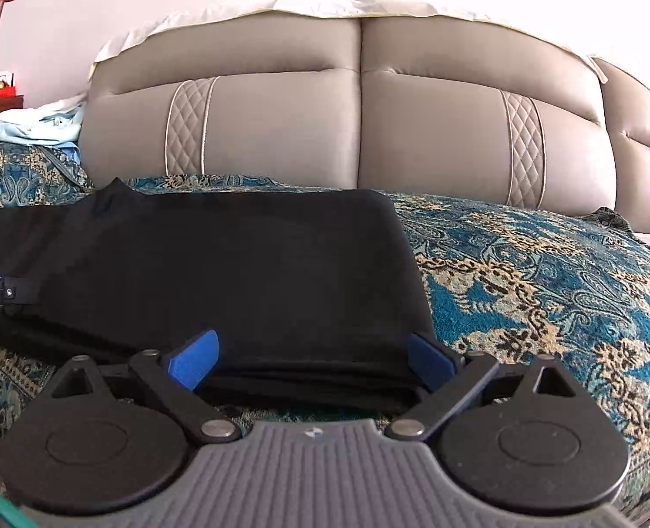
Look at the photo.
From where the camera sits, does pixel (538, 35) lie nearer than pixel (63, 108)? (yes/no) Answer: Yes.
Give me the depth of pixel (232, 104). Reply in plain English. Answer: The camera is separated from pixel (232, 104) by 56.6 centimetres.
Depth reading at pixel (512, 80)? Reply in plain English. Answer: The depth at pixel (512, 80) is 54.5 centimetres.
